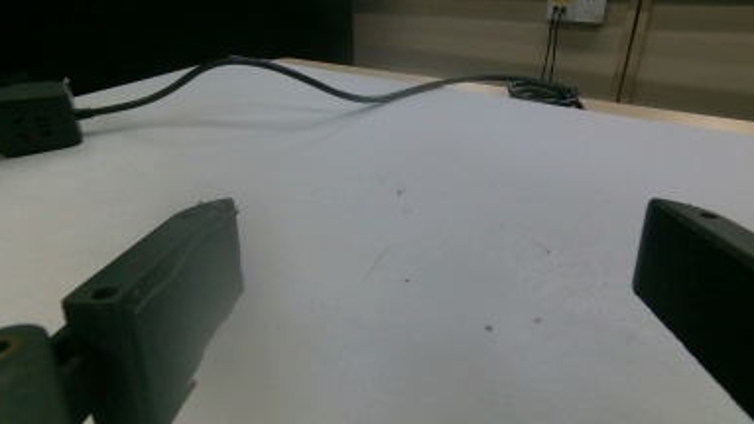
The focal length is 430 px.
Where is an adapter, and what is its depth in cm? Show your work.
Pixel: (30, 119)
Opposite edges: (24, 81), (35, 151)
Size in the image = √((35 − 24)² + (151 − 81)²) = 71 px
Physical size ≈ 5.7 cm
Depth = focal length × physical size / size in the image = 430 × 5.7 / 71 = 34.5 cm
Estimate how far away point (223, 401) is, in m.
0.157
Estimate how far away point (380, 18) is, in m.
1.718
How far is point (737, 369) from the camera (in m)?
0.063
